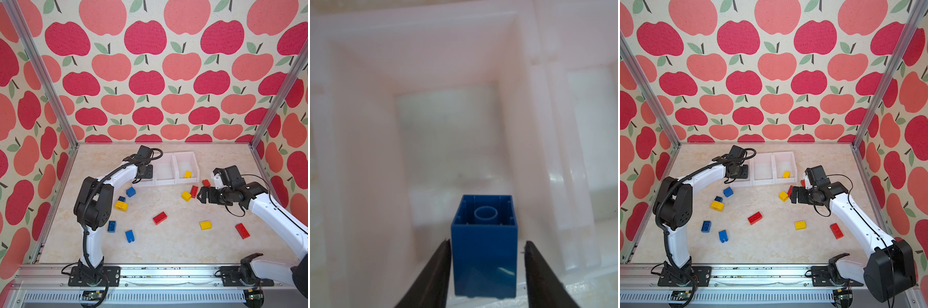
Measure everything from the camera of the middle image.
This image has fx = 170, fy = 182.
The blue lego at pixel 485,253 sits 5 mm from the gripper's fingertips.
